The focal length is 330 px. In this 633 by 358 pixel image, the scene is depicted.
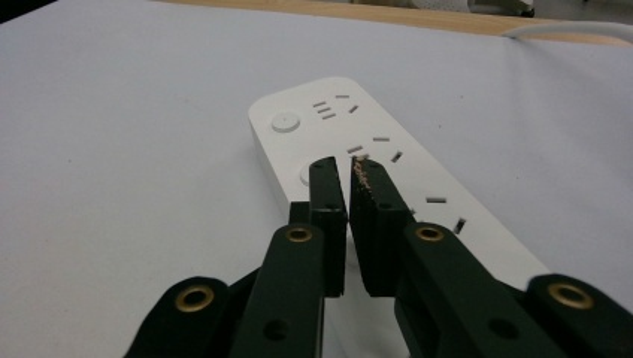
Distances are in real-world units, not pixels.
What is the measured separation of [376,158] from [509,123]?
0.365ft

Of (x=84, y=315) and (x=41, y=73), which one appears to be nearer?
(x=84, y=315)

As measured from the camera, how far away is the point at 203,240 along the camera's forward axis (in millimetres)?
161

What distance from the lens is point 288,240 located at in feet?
0.23

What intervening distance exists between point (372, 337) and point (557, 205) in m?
0.13

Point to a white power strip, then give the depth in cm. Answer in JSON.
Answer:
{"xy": [370, 149], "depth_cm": 14.9}

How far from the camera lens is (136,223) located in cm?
17.3

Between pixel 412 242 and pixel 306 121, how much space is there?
113 millimetres

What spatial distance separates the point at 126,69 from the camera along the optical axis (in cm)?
30.7

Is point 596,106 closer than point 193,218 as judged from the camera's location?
No

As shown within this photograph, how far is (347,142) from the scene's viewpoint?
0.15 m

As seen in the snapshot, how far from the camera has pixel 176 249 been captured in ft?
0.52

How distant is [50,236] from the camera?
0.566ft

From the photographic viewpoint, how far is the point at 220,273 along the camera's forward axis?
0.485ft

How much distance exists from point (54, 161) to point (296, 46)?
0.21 metres

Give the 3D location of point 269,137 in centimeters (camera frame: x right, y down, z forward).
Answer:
(-2.3, -2.1, 16.3)

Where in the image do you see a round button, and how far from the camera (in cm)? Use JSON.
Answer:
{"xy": [287, 121], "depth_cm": 16.7}

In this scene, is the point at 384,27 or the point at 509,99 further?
the point at 384,27

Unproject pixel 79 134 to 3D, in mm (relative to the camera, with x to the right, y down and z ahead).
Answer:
(-174, -33, 237)
